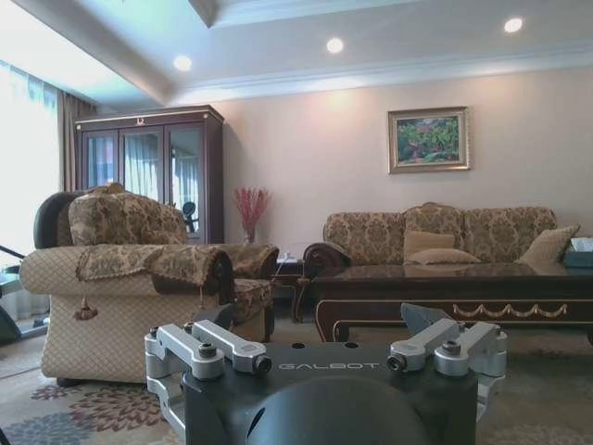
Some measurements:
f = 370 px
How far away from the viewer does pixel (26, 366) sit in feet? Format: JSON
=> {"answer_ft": 6.7}
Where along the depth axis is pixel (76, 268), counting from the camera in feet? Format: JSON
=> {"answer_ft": 5.2}
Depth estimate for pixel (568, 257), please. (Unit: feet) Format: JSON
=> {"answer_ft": 6.2}
